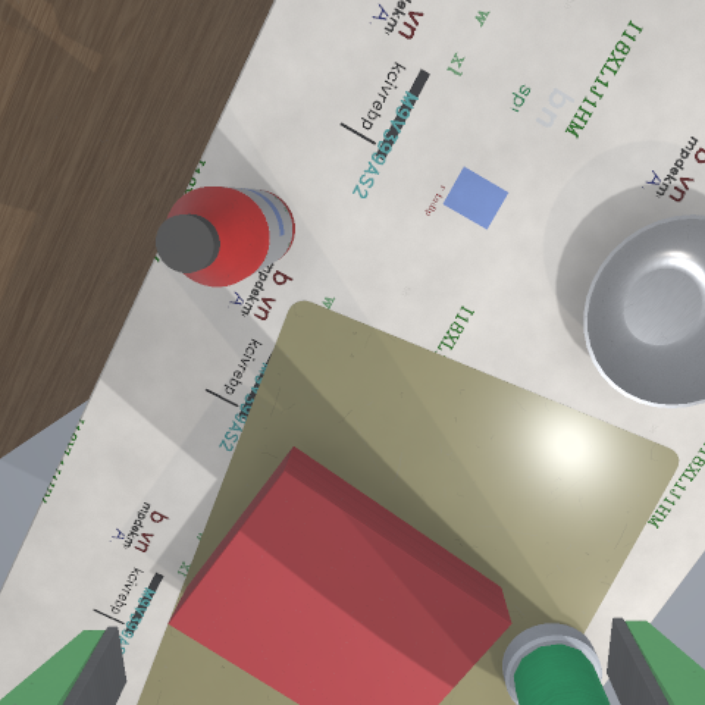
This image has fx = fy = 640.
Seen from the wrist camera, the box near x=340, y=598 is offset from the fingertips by 3.0cm left.
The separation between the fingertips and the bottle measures 26.5cm.
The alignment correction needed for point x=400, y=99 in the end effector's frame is 2.0cm right and 14.6cm up.
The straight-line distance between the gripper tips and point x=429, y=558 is 42.0cm.
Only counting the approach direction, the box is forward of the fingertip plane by 33.6cm.
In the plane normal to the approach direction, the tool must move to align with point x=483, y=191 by 8.7cm right and 7.7cm up.
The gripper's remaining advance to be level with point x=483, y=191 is 40.7cm.
